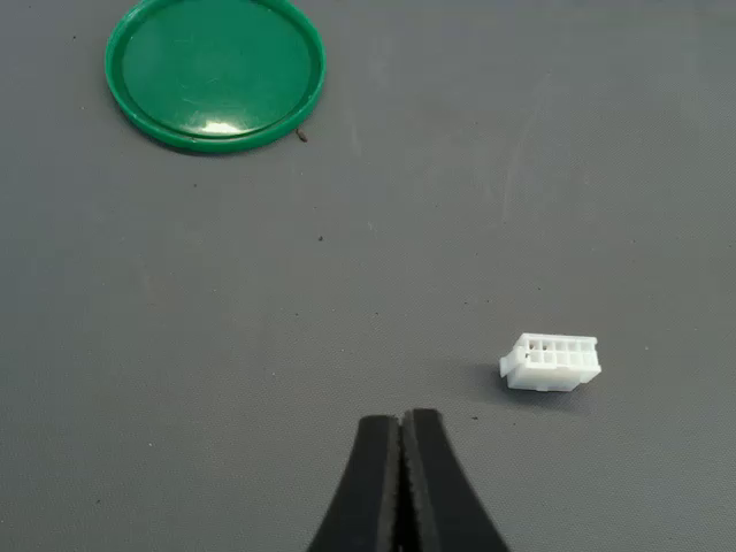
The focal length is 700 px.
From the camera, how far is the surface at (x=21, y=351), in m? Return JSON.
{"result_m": 0.260}
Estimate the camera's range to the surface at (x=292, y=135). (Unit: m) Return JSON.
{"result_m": 0.319}
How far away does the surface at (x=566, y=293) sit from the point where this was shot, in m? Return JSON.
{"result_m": 0.297}
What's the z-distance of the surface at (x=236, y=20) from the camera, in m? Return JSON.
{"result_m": 0.340}
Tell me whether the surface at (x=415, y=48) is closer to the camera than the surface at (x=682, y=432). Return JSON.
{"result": false}
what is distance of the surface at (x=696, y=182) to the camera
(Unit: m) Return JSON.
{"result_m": 0.332}
